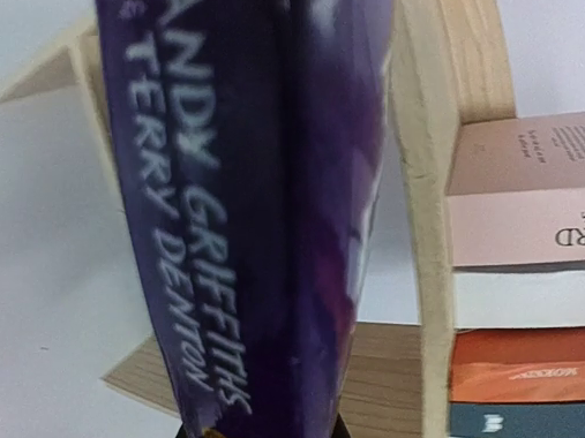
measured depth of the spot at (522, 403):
8 in
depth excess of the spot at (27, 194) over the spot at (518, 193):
8 in
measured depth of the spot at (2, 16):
13 in
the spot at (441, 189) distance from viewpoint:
7 in
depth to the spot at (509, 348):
8 in
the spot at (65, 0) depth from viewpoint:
16 in
